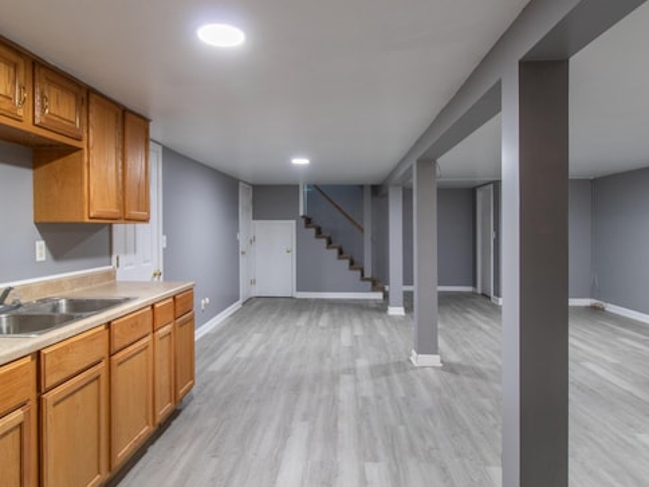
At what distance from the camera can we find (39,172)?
7.91ft

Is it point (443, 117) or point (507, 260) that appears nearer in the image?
point (507, 260)

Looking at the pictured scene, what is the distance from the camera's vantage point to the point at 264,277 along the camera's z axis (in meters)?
8.14

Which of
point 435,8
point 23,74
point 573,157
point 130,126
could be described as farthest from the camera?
point 573,157

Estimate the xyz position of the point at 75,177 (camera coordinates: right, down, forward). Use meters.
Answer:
(-1.47, -0.39, 2.39)

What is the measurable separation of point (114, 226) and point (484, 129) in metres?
3.23

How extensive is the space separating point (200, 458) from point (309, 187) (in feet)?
23.5

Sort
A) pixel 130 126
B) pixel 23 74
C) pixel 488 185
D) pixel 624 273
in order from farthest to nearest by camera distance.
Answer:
pixel 488 185, pixel 624 273, pixel 130 126, pixel 23 74

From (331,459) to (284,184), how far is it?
19.7 ft

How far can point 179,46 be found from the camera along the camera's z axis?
6.33 feet

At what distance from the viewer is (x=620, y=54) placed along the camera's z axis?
214cm

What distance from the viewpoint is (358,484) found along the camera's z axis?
7.18ft

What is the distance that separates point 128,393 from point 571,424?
288 centimetres

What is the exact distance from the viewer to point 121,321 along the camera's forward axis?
2.12 m

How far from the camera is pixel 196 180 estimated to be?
16.8ft

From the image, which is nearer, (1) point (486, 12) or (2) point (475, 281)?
(1) point (486, 12)

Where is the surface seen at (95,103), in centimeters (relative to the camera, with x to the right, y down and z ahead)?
(-141, -86, 250)

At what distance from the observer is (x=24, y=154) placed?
2351mm

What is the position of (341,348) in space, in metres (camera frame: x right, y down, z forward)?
(0.18, 1.19, 4.74)

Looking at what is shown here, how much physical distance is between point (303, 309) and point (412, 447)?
14.8 feet

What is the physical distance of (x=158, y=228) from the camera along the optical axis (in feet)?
13.4

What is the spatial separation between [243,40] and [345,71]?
61 cm

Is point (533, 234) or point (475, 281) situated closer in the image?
point (533, 234)
